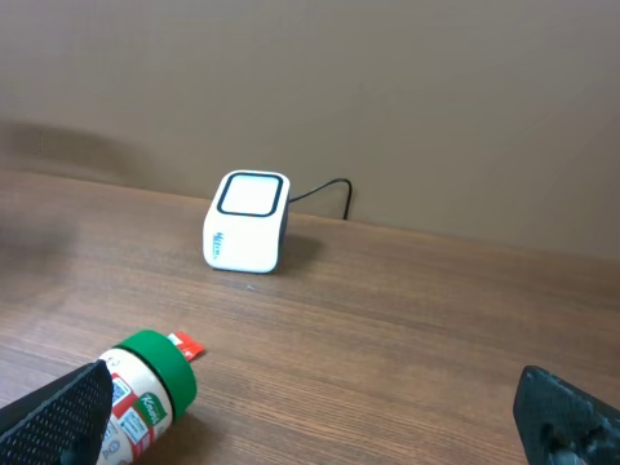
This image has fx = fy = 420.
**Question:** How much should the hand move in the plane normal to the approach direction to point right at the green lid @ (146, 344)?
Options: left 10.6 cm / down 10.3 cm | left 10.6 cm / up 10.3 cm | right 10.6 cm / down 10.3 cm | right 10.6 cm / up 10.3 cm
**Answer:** left 10.6 cm / down 10.3 cm

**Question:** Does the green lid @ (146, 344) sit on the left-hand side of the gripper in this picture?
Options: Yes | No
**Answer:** Yes

